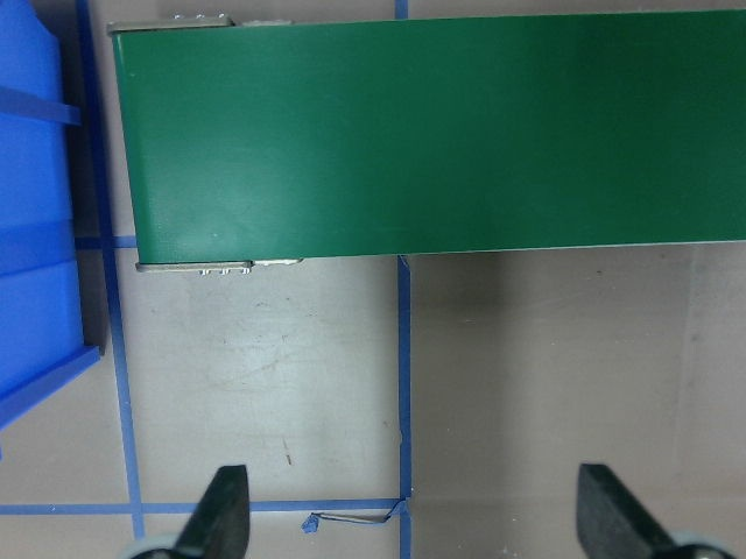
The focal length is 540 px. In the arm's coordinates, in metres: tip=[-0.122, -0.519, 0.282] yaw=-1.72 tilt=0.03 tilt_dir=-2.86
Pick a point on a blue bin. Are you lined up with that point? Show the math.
Blue bin: at (44, 354)
Where the gripper would land: (389, 302)
Error right in the picture ≈ -0.252 m
Error up in the picture ≈ -0.022 m
Picture right, in the arm's axes = (cos(yaw), sin(yaw)) = (cos(-1.72), sin(-1.72)) = (-0.149, -0.989)
Picture up, in the arm's axes = (-sin(yaw), cos(yaw)) = (0.989, -0.149)
Move = error right * picture right + error up * picture up = -0.252 * (-0.149, -0.989) + (-0.022) * (0.989, -0.149) = (0.016, 0.253) m
Target = tip + move = (-0.122, -0.519) + (0.016, 0.253) = (-0.106, -0.266) m
Distance to move = sqrt(0.016^2 + 0.253^2) = 0.254 m
Lined up (within 0.02 m)? 0.254 >= 0.02, so no
